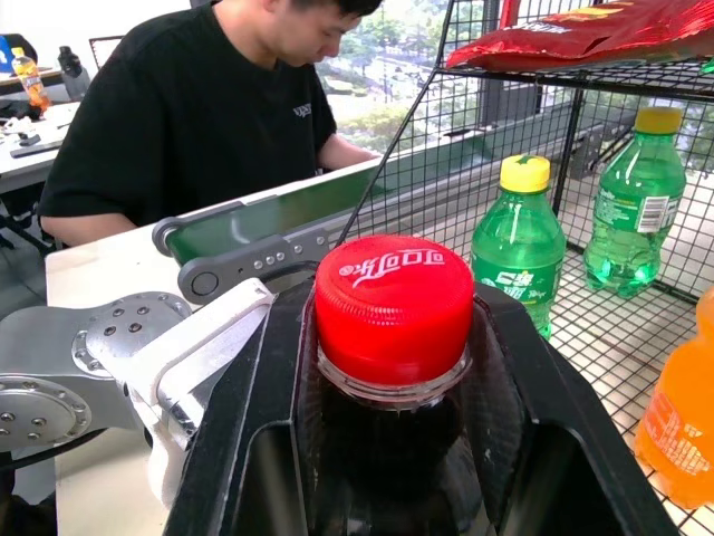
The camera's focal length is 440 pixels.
Q1. How far away from the viewer does the red cap at (393, 307) sit? Round it.
A1. 7 centimetres, roughly.

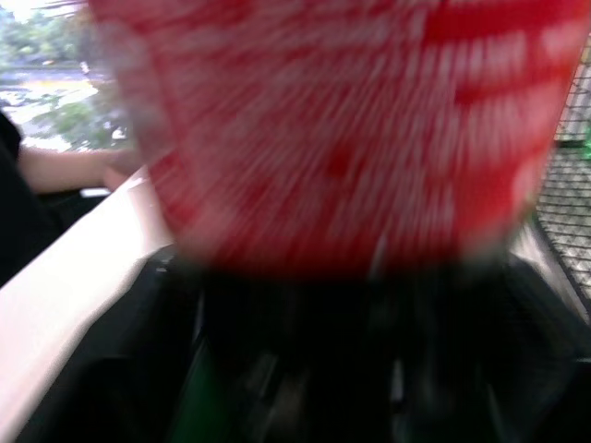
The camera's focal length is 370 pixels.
Q2. How far away from the viewer does the red label at (351, 121) sit? Round it.
A2. 5 centimetres, roughly.

